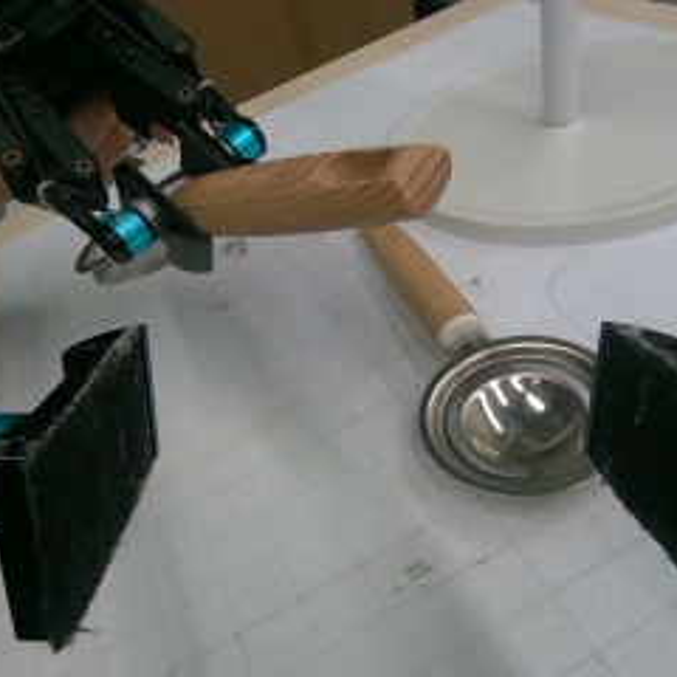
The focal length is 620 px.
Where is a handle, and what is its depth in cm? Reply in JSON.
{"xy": [362, 187], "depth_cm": 12.7}
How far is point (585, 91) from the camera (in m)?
0.371
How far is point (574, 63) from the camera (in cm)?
32.8
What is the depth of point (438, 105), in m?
0.416
